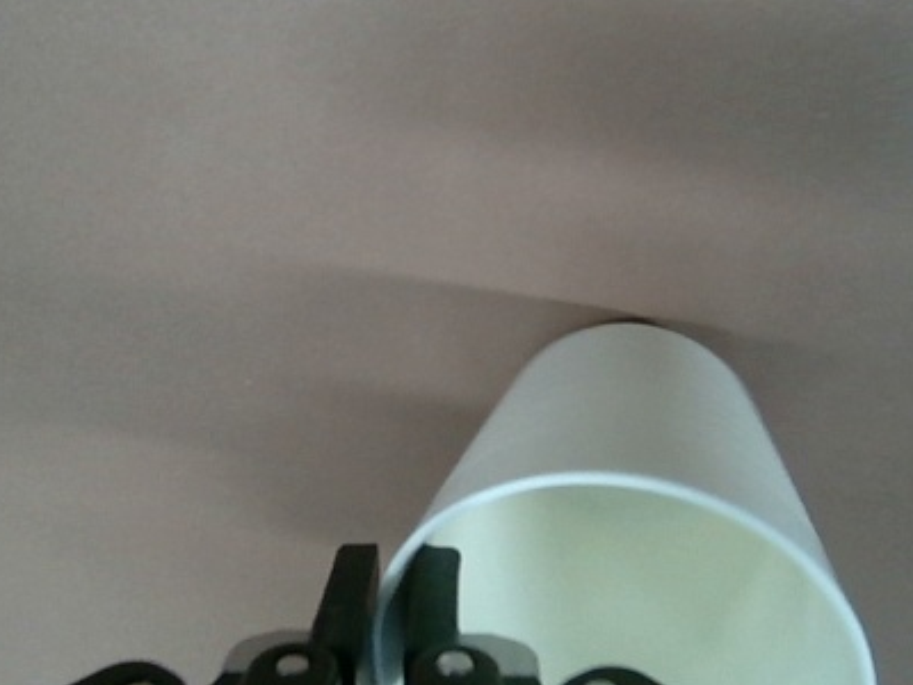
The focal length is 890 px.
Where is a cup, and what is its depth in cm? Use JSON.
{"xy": [621, 512], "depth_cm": 21.7}
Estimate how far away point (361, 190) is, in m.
0.20
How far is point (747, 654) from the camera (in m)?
0.17
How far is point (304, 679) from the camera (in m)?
0.12
